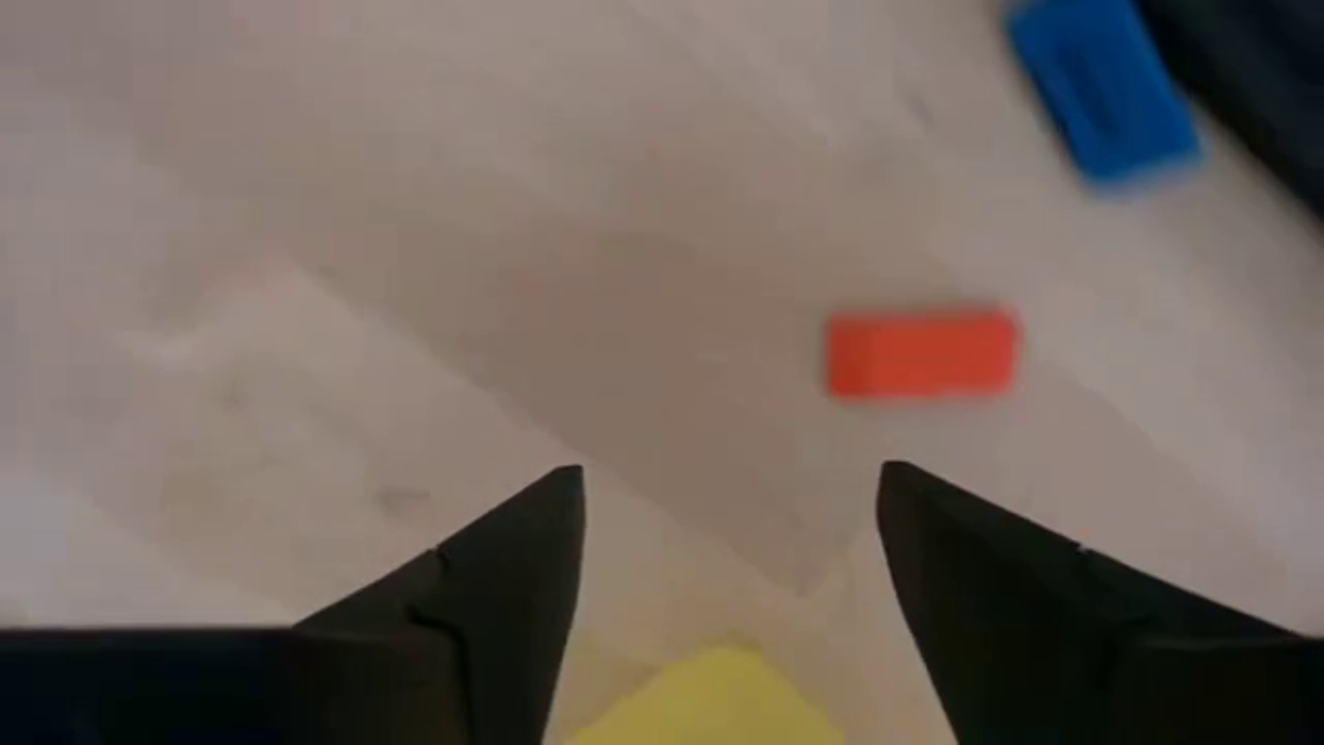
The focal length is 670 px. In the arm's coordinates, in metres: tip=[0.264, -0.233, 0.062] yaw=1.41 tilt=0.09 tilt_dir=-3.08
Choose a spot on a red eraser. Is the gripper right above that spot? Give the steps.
Red eraser: pixel (923, 354)
Spot straight below the gripper: (710, 373)
Offset right in the image ≈ 0.055 m
Offset up in the image ≈ 0.007 m
Image right, in the arm's axes = (cos(yaw), sin(yaw)) = (cos(1.41), sin(1.41)) = (0.160, 0.987)
Image up, in the arm's axes = (-sin(yaw), cos(yaw)) = (-0.987, 0.160)
Move = offset right × image right + offset up × image up = 0.055 × (0.160, 0.987) + 0.007 × (-0.987, 0.160) = (0.002, 0.055) m
Goal = tip + move = (0.264, -0.233) + (0.002, 0.055) = (0.266, -0.178) m
Distance to move = √(0.002² + 0.055²) = 0.055 m
Lined up (within 0.02 m)? 0.055 ≥ 0.02, so no
